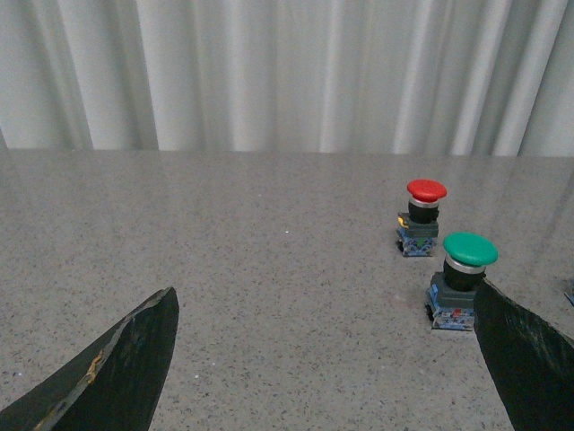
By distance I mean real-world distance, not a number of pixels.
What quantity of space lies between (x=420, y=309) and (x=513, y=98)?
1.677 ft

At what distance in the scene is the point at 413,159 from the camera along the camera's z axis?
2.141 feet

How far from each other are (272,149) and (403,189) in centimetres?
27.5

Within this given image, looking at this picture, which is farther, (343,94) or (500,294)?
(343,94)

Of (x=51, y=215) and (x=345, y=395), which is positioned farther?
(x=51, y=215)

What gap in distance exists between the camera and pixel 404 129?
65.3 centimetres

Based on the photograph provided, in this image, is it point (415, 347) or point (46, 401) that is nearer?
point (46, 401)

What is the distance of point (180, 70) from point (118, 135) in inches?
6.95

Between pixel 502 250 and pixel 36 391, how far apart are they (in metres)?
0.439

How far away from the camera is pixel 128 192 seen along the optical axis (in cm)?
52.3

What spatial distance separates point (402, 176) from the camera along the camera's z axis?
0.583 metres

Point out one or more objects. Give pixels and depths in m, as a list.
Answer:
- green switch (469,251): 0.264 m

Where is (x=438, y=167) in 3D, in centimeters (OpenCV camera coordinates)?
(26.2, -9.3, 61.6)

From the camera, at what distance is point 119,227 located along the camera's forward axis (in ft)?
1.432

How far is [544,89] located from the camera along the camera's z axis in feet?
2.030

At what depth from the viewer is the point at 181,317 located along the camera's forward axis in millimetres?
306

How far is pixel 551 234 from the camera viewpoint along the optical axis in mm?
425

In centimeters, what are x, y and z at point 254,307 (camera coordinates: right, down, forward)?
(-2.9, 7.6, 31.7)
